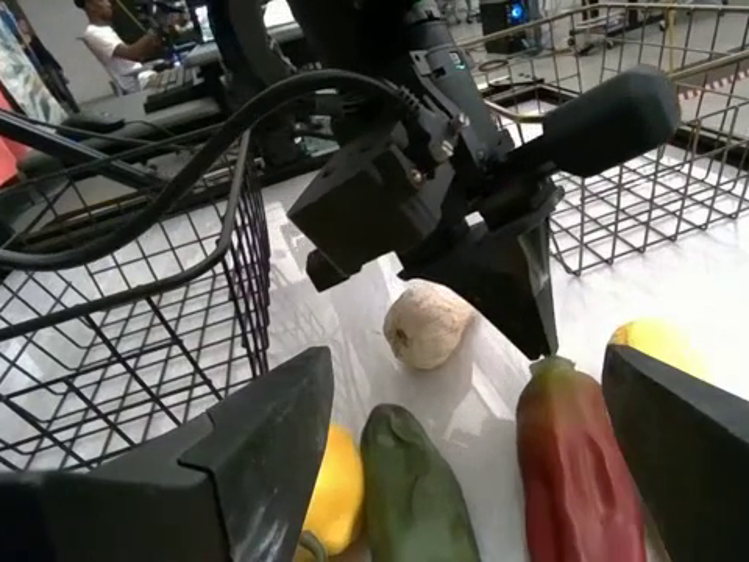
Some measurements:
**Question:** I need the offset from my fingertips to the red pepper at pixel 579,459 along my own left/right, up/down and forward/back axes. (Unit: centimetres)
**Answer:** 5.2 cm to the right; 7.9 cm down; 6.7 cm forward

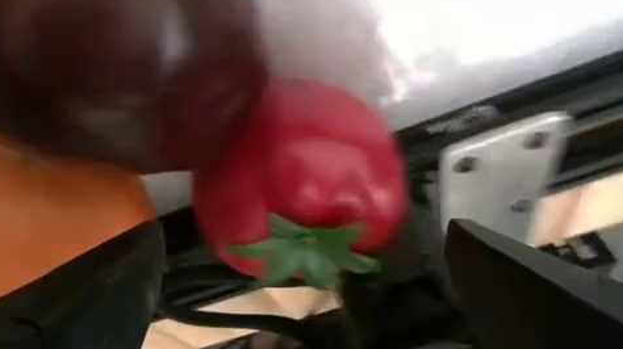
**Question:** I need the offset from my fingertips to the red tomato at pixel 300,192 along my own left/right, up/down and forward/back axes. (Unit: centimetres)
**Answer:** 0.1 cm to the left; 0.9 cm up; 0.9 cm forward

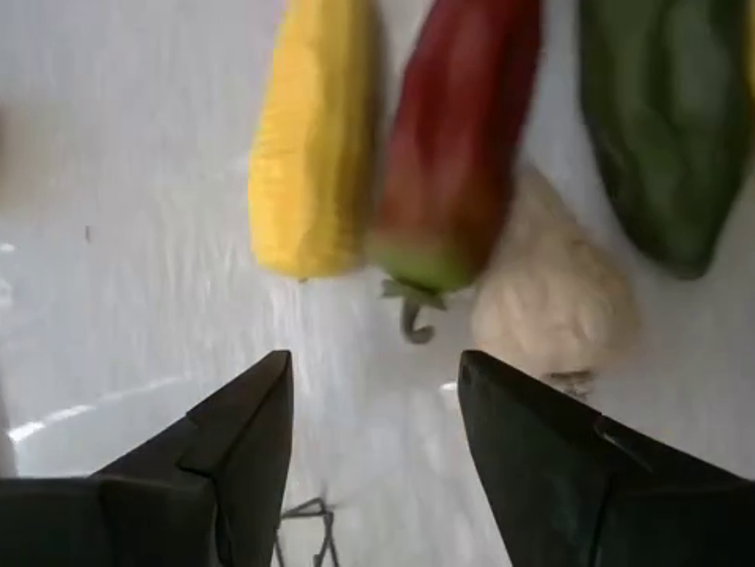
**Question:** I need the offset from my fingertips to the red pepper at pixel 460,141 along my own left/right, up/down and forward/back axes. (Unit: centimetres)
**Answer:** 2.9 cm to the right; 4.4 cm up; 6.0 cm forward

